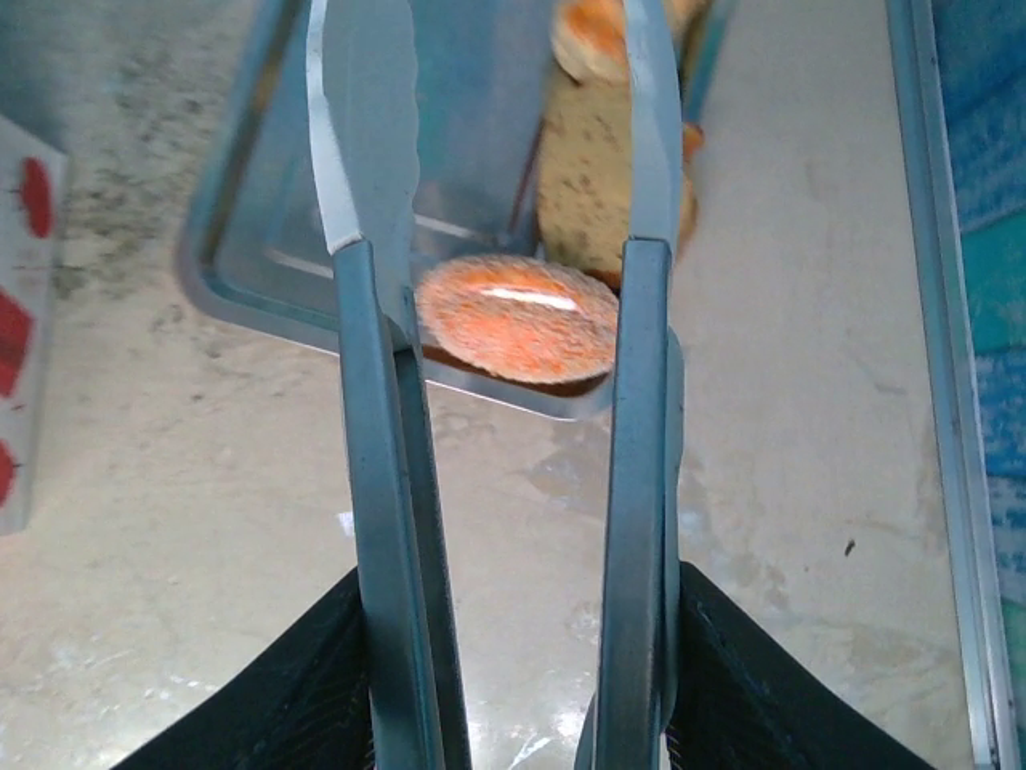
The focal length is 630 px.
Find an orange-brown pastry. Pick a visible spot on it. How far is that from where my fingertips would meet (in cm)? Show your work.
Where the fingertips would meet: pixel (522, 595), depth ≈ 9.6 cm
Orange-brown pastry: pixel (525, 320), depth ≈ 30.2 cm
Ahead = object depth − fingertip depth = 30.2 − 9.6 = 20.6 cm
Right of the fingertips ≈ 0.4 cm
Down from the fingertips ≈ -6.2 cm
Distance = √(ahead² + right² + down²) = √(20.6² + 0.4² + (-6.2)²) = 21.5 cm
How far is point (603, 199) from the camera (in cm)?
33.8
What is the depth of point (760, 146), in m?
0.375
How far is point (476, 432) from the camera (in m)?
0.353
